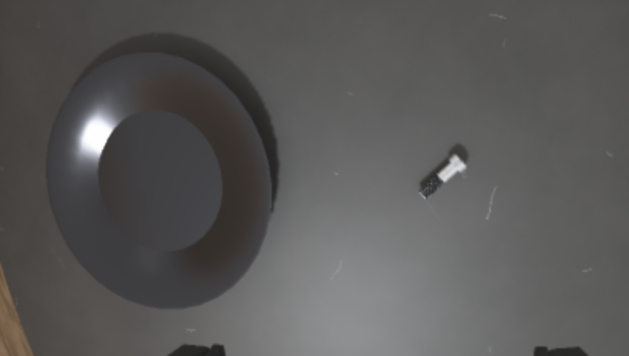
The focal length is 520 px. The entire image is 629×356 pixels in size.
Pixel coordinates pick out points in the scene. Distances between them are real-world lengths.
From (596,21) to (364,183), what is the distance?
0.183 m

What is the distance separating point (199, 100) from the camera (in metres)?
0.320

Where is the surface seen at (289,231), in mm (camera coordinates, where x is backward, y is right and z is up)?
(-339, -16, -35)

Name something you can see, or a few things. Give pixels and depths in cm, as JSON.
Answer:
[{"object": "plate", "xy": [159, 180], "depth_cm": 34.3}, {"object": "bolt", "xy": [443, 175], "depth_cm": 30.7}]

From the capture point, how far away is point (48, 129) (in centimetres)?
35.5

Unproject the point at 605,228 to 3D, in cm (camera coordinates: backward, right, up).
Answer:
(-30.6, 19.4, -3.5)

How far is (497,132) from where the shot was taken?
1.005 ft

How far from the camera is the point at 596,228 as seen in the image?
0.307 meters

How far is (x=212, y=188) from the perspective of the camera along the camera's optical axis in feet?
1.108

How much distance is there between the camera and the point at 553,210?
0.309 m

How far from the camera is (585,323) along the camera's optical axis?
0.320 metres

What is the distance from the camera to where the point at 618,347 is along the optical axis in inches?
12.59
